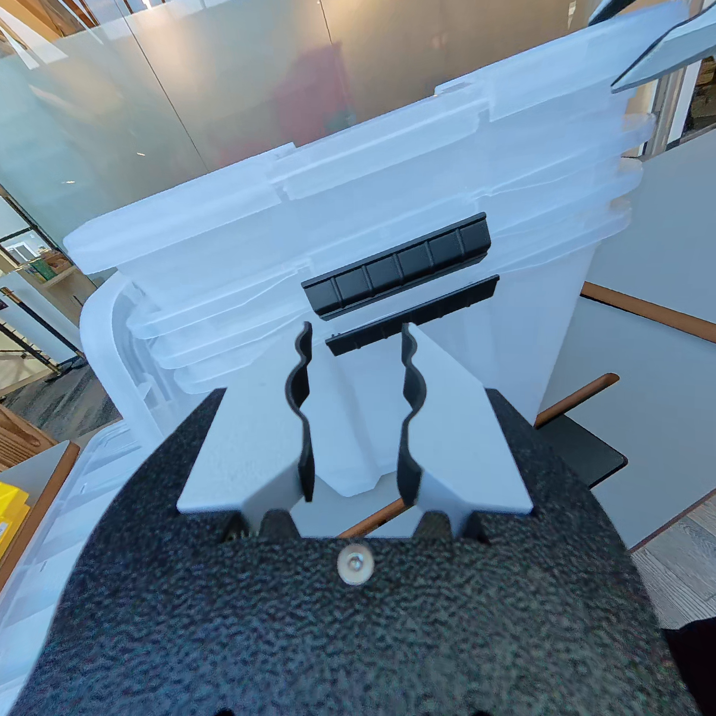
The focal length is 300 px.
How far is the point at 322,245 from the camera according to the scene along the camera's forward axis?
0.194m

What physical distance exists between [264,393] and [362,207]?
5.63 inches

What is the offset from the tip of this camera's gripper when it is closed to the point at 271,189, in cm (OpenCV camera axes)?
(-4.8, -7.9, 1.5)

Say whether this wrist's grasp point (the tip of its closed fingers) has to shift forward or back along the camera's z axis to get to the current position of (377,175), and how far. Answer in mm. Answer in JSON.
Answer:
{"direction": "forward", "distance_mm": 23}

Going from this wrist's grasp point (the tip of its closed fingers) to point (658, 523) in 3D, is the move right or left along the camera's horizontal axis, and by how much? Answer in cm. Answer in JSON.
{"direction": "right", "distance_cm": 32.8}

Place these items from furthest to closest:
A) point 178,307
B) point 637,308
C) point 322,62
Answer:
point 322,62
point 637,308
point 178,307

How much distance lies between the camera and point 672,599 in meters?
0.763

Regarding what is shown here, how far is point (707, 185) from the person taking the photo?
763mm

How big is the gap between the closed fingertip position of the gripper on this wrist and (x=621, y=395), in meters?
0.498

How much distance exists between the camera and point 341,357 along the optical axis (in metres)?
0.265

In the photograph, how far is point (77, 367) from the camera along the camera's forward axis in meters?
3.496

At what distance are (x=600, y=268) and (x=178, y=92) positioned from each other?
2.112m

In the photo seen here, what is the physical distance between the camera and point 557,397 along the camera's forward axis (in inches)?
18.92

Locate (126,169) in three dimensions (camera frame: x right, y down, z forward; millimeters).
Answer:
(-1286, -1049, 1672)

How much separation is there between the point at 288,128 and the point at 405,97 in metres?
0.805

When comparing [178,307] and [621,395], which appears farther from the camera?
[621,395]

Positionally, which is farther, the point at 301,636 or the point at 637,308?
the point at 637,308

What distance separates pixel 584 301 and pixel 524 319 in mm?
474

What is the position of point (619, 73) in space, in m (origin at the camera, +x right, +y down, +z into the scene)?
(0.149, -0.162, 0.171)

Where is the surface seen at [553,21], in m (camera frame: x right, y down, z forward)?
(1.326, -2.285, 2.037)

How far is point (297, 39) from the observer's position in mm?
1630

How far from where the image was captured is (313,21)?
1615 mm

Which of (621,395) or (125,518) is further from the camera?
(621,395)

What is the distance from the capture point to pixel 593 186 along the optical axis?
0.205 meters

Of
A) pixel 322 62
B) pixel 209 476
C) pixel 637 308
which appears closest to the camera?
pixel 209 476

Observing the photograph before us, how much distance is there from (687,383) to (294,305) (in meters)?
0.569

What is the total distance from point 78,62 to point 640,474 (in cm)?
249.9
